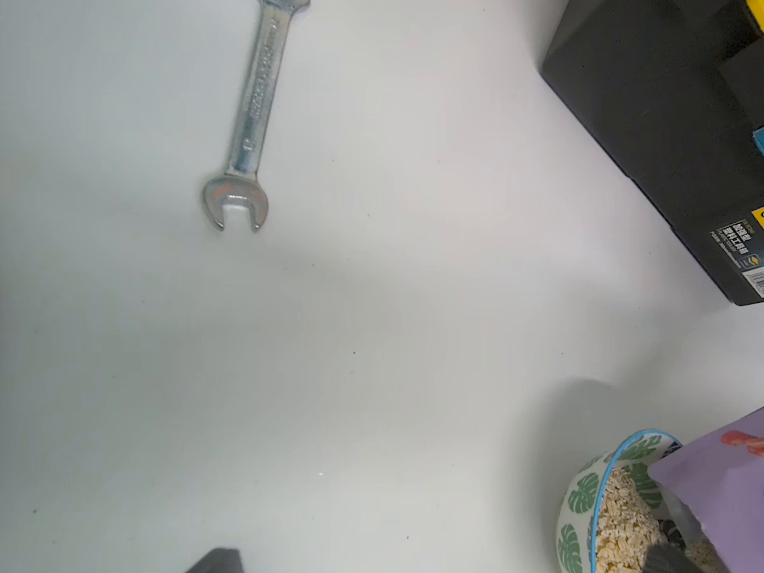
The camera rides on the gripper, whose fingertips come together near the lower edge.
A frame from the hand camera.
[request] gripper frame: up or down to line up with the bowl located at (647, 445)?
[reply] The gripper should go down.
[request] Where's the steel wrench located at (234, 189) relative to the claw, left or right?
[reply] For the steel wrench located at (234, 189), it's left.
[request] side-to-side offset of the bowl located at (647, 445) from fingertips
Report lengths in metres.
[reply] Should be 0.123 m right.
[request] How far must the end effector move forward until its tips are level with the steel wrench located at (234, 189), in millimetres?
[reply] Still 132 mm.
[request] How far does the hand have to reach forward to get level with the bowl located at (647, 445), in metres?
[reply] I'd say 0.130 m.
